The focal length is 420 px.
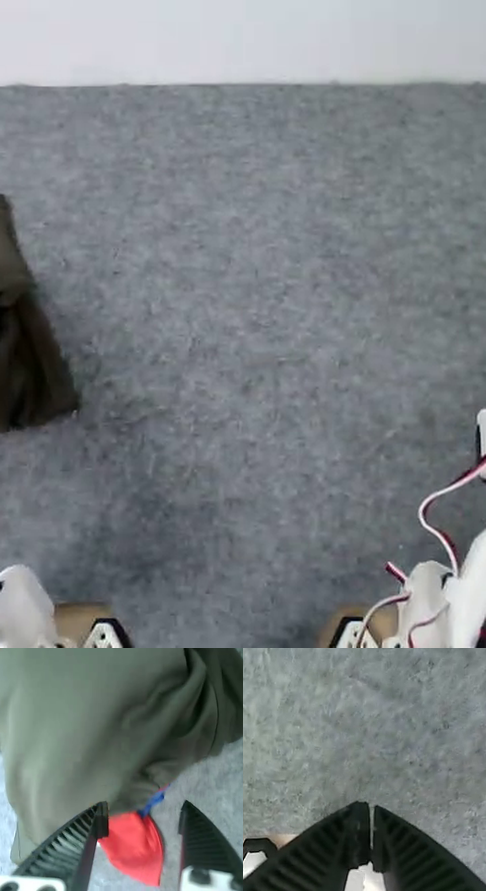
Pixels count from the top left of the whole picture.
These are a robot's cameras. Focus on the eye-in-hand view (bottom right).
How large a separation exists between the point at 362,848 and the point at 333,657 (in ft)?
0.320

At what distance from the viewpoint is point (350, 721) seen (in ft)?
0.662

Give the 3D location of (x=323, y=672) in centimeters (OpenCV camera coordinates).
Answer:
(-1.9, -4.5, 19.1)

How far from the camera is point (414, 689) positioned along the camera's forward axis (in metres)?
0.190

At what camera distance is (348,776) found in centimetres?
21.7

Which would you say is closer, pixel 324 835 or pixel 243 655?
pixel 324 835

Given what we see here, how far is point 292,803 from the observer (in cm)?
22.8

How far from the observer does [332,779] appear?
218 millimetres

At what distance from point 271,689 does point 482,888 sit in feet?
0.463

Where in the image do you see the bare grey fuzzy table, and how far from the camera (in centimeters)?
(326, 664), 18.9 centimeters

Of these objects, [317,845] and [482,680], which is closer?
[317,845]

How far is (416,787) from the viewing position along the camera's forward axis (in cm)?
21.6

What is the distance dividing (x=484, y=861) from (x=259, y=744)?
13.8 cm

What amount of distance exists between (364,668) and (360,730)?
1.21 inches

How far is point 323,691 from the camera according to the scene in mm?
196

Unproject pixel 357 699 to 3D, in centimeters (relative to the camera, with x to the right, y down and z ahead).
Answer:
(-0.4, -3.3, 19.6)

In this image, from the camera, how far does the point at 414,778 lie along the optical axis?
0.213 meters

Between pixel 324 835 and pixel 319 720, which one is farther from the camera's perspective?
pixel 319 720
